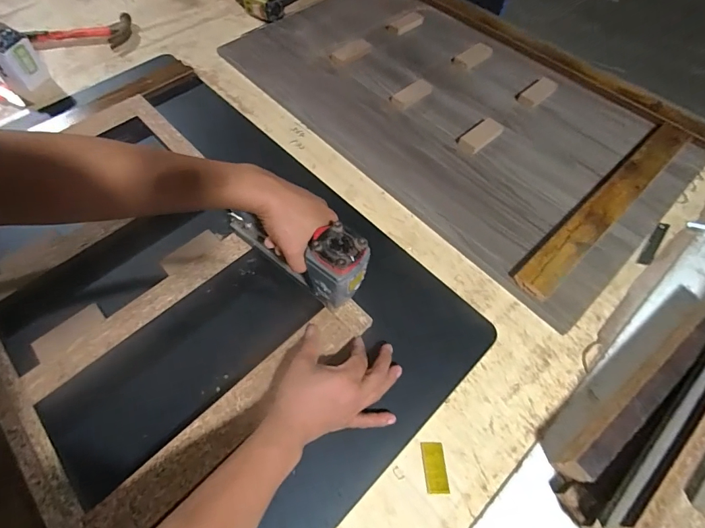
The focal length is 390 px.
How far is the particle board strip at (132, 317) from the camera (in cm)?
48.3
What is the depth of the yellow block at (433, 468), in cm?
42.6
